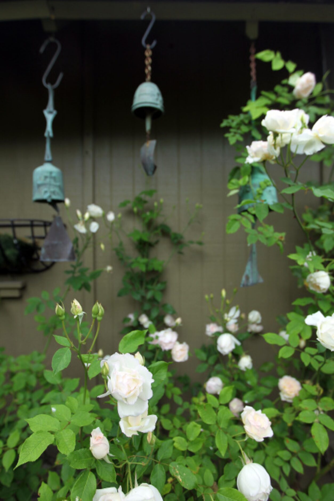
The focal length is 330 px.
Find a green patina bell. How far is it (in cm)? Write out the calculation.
Position in the image: (265, 198)
Edge pixels: (250, 284), (258, 167)
Apparent size = sqrt((258 - 250)^2 + (284 - 167)^2) = 117 px
True size ≈ 34.4 cm
Depth = focal length * true size / apparent size = 330 * 34.4 / 117 = 97.0 cm
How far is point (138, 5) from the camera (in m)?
0.991
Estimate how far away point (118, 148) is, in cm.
132.6
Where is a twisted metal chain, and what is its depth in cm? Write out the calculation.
Position in the image: (148, 62)
Edge pixels: (148, 43), (148, 81)
Apparent size = 81 - 43 = 38 px
True size ≈ 11.0 cm
Depth = focal length * true size / apparent size = 330 * 11.0 / 38 = 95.5 cm
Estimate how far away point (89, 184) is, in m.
1.312
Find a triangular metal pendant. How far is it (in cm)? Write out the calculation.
Position in the image: (57, 243)
Edge pixels: (57, 216), (57, 261)
Apparent size = 261 - 216 = 45 px
True size ≈ 13.9 cm
Depth = focal length * true size / apparent size = 330 * 13.9 / 45 = 101.9 cm
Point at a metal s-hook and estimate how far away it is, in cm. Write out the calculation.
Position in the image: (51, 63)
Edge pixels: (51, 36), (51, 88)
Apparent size = 88 - 36 = 52 px
True size ≈ 15.5 cm
Depth = focal length * true size / apparent size = 330 * 15.5 / 52 = 98.4 cm
